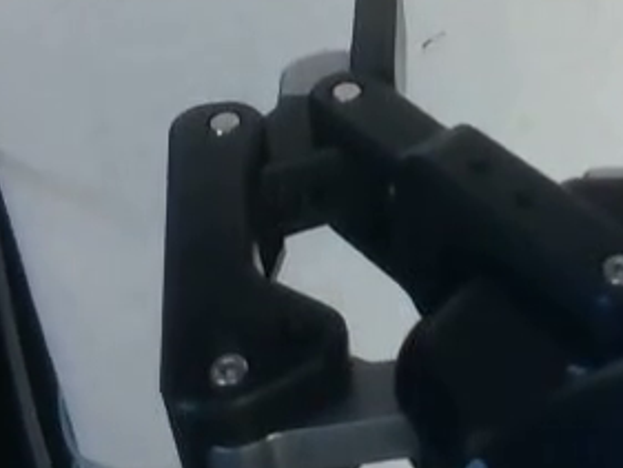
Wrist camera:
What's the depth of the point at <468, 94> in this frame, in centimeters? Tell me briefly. Looking through the camera, the point at <468, 94> is about 66.2 centimeters away.
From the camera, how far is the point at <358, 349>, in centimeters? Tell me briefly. The estimated depth of the point at <358, 349> from the camera is 80.4 centimeters.
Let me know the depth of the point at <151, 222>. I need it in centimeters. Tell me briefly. The point at <151, 222> has a depth from the camera of 74.8 centimeters.
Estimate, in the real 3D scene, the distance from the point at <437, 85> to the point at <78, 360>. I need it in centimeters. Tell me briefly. Straight-line distance, the point at <437, 85> to the point at <78, 360>: 30.3 centimeters.
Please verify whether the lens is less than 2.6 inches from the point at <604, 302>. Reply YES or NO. NO
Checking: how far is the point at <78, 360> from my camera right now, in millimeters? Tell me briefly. The distance between the lens and the point at <78, 360> is 834 millimeters.
